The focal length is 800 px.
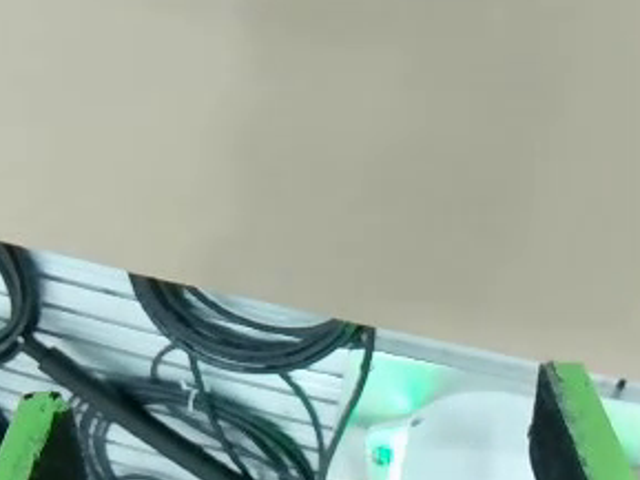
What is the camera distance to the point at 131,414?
2.040 feet

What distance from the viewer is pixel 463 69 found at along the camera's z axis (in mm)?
284

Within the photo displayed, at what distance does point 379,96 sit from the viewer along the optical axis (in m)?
0.297

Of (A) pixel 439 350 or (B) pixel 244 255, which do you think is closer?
(B) pixel 244 255

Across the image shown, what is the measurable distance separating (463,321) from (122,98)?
175mm

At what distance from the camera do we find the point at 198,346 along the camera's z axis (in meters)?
0.577

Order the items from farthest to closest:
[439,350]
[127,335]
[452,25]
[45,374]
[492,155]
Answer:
[45,374] → [127,335] → [439,350] → [492,155] → [452,25]

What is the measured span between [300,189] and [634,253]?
140 millimetres

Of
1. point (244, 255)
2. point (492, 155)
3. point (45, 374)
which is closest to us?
point (492, 155)

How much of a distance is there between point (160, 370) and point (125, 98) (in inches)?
13.47

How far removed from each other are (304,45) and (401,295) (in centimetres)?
11.9

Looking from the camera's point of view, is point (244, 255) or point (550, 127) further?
point (244, 255)

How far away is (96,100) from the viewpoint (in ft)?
1.055

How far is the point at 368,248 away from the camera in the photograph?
0.338 m

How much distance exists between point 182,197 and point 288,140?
5.8cm

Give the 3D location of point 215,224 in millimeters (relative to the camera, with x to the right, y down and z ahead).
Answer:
(-45, -7, 347)

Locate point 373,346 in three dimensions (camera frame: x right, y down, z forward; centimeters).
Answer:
(3.6, 7.3, 54.6)

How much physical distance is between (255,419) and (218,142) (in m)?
0.355

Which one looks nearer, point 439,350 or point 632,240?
point 632,240

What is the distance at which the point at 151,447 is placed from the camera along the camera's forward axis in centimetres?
68.6

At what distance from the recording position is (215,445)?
64.9cm

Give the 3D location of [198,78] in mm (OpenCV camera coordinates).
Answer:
(-47, -63, 307)

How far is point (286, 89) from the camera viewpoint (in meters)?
0.303
